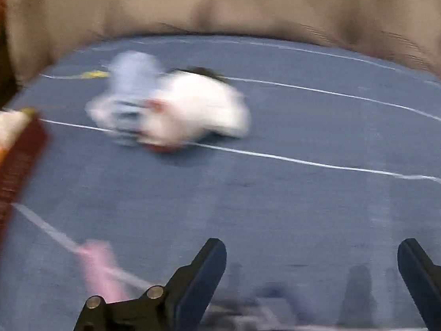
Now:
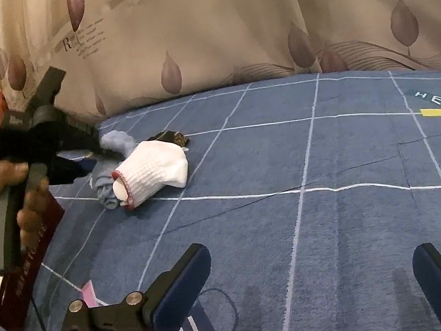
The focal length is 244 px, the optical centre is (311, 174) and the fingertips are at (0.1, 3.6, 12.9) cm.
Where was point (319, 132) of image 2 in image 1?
[360, 112]
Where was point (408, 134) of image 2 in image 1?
[438, 138]
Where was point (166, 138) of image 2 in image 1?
[209, 76]
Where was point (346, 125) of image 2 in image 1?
[385, 113]
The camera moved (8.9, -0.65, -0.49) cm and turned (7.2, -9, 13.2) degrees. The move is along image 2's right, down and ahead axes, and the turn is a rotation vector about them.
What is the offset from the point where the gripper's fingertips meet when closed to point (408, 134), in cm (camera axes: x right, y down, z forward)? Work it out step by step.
In image 1: (438, 138)
Lens distortion: too large to triangulate
Estimated depth: about 24.3 cm
Right of the camera: about 10.3 cm
Down from the camera: about -4.3 cm
From the fingertips = (right, down, depth) - fingertips = (10.3, -4.3, 24.3) - (0.1, 3.6, 12.9) = (10.2, -7.9, 11.4) cm
Between the fingers? no
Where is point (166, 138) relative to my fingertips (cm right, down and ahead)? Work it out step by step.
In image 1: (209, 76)
Lens distortion: too large to triangulate
Estimated depth: about 28.4 cm
Right of the camera: about -19.5 cm
Down from the camera: about -4.9 cm
From the fingertips = (right, down, depth) - fingertips = (-19.5, -4.9, 28.4) - (0.1, 3.6, 12.9) = (-19.6, -8.5, 15.5) cm
Between the fingers? no
